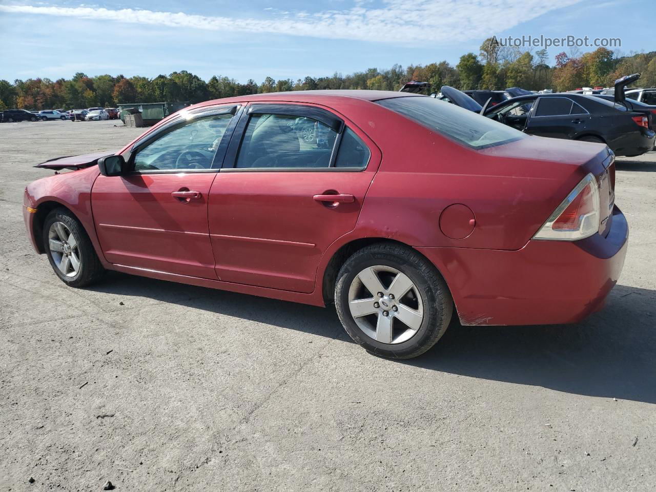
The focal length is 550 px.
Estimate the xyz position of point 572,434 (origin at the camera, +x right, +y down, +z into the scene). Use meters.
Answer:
(1.16, 0.89, 2.59)

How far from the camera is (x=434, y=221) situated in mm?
3041

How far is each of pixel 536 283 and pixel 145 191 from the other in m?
2.90

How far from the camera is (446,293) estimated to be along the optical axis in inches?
124

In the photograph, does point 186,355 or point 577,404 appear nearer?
point 577,404

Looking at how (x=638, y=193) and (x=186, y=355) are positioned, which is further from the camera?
(x=638, y=193)

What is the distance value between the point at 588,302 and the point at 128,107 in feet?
186

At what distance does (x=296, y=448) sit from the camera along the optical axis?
8.51 ft

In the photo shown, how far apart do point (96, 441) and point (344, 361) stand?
147cm

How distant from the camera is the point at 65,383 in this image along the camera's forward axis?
130 inches

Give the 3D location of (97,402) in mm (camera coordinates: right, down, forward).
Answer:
(-1286, 874, 3064)

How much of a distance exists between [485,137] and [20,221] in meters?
7.24

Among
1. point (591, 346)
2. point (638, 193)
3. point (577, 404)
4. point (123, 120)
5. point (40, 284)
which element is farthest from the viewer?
point (123, 120)

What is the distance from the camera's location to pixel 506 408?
9.30ft

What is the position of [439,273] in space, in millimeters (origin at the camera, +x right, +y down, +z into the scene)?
(640, 157, 3137)

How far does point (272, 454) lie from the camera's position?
256 centimetres

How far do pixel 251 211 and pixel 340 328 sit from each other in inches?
42.1

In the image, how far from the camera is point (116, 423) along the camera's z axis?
2.86 m

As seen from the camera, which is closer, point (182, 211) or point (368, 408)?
point (368, 408)

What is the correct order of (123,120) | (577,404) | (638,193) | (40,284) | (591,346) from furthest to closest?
(123,120), (638,193), (40,284), (591,346), (577,404)

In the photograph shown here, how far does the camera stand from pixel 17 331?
4082 mm

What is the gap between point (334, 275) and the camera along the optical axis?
3.59 m

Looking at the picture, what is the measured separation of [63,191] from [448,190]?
344 cm
